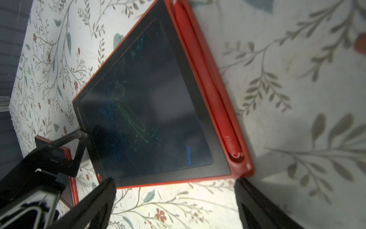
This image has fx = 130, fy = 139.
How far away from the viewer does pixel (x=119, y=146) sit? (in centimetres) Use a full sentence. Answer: Along the camera's viewing axis, pixel (x=119, y=146) is 15.8 centimetres out.
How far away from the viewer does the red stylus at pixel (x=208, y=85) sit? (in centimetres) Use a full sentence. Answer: Along the camera's viewing axis, the red stylus at pixel (x=208, y=85) is 9.1 centimetres out.
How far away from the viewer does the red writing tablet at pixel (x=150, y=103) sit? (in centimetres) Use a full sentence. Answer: Along the camera's viewing axis, the red writing tablet at pixel (x=150, y=103) is 12.1 centimetres out.
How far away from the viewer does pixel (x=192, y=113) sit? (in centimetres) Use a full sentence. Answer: Along the camera's viewing axis, pixel (x=192, y=113) is 10.0 centimetres out.
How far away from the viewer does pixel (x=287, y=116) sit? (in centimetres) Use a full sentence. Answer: Along the camera's viewing axis, pixel (x=287, y=116) is 7.4 centimetres out.
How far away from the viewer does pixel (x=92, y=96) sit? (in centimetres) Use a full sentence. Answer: Along the camera's viewing axis, pixel (x=92, y=96) is 17.3 centimetres out.
